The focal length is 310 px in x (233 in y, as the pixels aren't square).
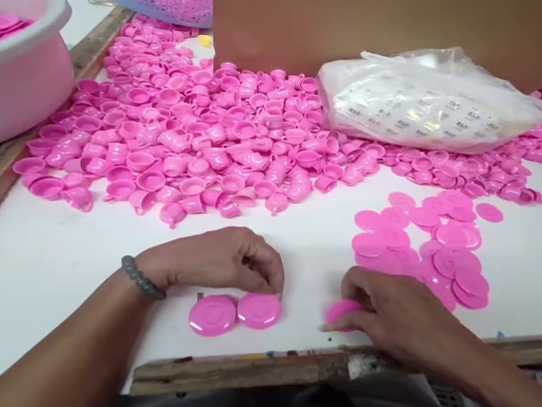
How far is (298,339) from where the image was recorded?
0.329 m

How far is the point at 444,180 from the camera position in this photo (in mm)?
447

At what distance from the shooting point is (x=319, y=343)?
13.02 inches

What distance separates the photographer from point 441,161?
452mm

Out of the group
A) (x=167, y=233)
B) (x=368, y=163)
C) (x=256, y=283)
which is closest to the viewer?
(x=256, y=283)

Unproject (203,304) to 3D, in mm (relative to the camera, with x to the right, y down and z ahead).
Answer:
(-58, 113, 308)

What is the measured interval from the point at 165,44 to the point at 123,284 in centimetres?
56.4

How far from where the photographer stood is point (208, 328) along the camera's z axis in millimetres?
307

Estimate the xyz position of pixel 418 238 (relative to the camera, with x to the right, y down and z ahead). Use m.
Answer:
(0.186, 0.055, 0.403)

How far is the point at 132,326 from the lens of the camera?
0.267m

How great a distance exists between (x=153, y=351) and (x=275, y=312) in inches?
4.31

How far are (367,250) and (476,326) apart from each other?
0.146m

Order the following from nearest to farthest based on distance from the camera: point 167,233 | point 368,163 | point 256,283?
point 256,283, point 167,233, point 368,163

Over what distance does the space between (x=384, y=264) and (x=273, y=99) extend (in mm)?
343

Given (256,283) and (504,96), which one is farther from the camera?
(504,96)

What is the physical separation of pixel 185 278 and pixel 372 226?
0.237 m

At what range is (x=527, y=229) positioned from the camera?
1.454 feet

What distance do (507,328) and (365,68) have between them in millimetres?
445

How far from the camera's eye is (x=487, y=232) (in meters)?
0.426

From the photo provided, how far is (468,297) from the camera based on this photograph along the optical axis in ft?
1.221

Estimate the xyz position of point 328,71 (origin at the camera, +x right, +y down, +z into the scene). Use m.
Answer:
(0.087, -0.261, 0.424)
